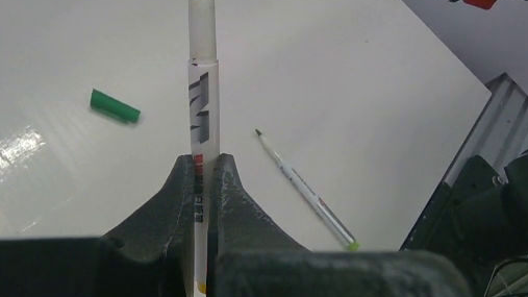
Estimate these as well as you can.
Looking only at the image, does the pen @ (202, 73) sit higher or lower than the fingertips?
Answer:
higher
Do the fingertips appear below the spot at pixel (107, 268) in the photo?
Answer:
no
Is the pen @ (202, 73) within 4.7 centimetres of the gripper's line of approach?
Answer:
yes
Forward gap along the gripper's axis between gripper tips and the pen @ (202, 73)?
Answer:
approx. 0.4 inches
